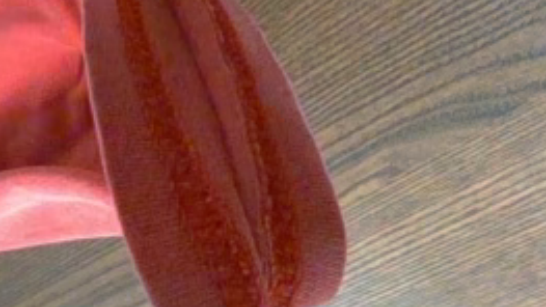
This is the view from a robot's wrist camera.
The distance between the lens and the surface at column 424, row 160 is 9.6 inches.
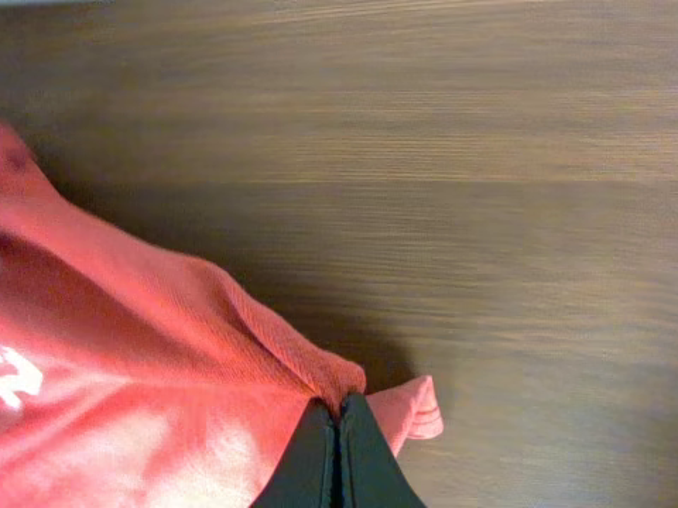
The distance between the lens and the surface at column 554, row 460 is 10.2 inches.
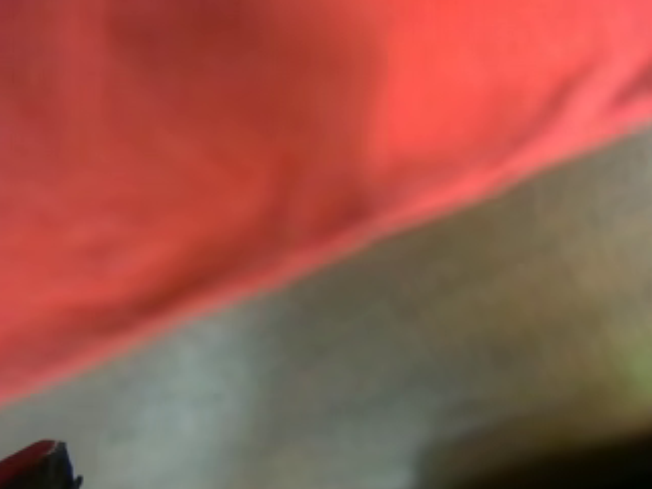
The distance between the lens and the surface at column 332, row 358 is 8.0 inches.
